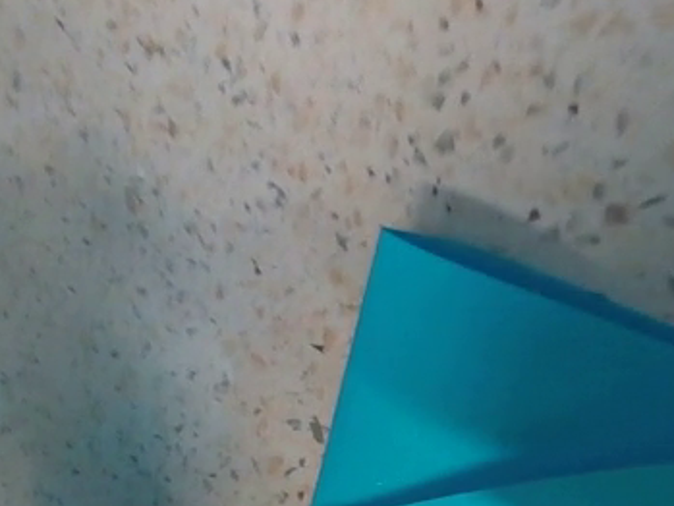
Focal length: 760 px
1. Please tell me the depth of point x=39, y=60 as seen from the camera. Tell me briefly.
Along the camera's viewing axis, point x=39, y=60 is 7.9 in out.
2. Depth order question: does point x=157, y=487 come after point x=479, y=149 going away from the camera?
Yes
3. What's the distance from my viewpoint to point x=373, y=393? Tell me briefly.
Point x=373, y=393 is at a depth of 4.9 in.
4. Camera distance of point x=103, y=364? Tell me briefly.
Point x=103, y=364 is at a depth of 7.4 in.
